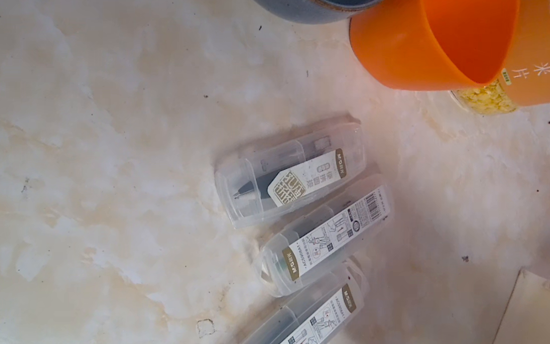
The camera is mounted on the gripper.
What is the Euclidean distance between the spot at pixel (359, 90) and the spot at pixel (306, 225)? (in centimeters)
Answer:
12.5cm
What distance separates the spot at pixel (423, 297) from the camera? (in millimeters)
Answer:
352mm
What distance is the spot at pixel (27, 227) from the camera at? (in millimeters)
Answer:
170mm
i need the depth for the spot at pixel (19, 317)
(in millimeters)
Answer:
166mm
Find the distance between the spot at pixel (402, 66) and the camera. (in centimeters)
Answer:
27.6cm
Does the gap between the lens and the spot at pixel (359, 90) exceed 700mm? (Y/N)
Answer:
N
